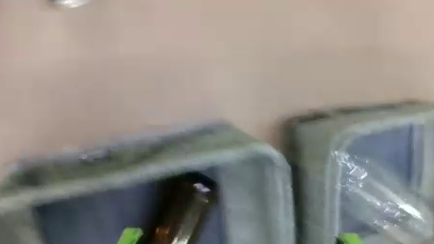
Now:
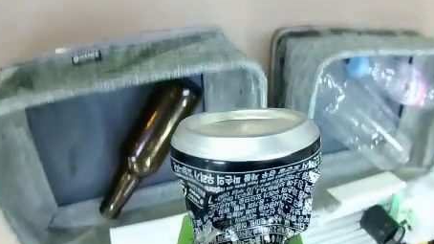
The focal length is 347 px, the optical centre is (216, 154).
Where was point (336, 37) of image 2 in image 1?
[347, 116]
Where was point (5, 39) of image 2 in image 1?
[11, 134]
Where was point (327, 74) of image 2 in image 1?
[344, 154]
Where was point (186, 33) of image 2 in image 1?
[197, 126]
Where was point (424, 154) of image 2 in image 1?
out of view
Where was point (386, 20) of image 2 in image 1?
[392, 93]
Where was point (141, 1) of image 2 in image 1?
[150, 95]
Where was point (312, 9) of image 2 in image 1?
[319, 91]
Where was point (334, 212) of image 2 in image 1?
out of view
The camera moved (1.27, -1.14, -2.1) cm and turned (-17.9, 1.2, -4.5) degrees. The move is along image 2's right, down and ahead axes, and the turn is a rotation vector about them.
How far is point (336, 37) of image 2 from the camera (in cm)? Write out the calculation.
Same point in image 1: (347, 116)
Lens distortion: too large to triangulate
Depth by eye ≈ 38.7 cm
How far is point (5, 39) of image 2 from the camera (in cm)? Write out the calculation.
Same point in image 1: (11, 134)
Lens distortion: too large to triangulate
Depth by eye ≈ 32.3 cm
